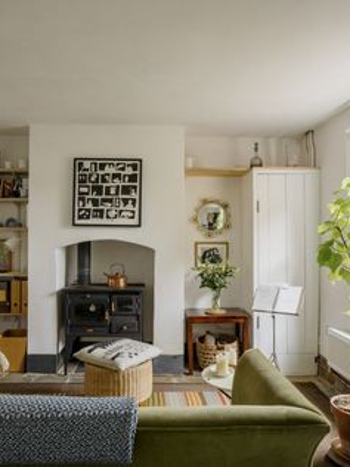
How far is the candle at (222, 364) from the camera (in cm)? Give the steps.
Endpoints: (221, 352), (221, 377)
Real span ≈ 17.4 cm
Span in pixels = 377 - 352 = 25 px
Focal length ≈ 380 px
Distance = focal length · real span / span in pixels = 380 · 17.4 / 25 = 264.5 cm
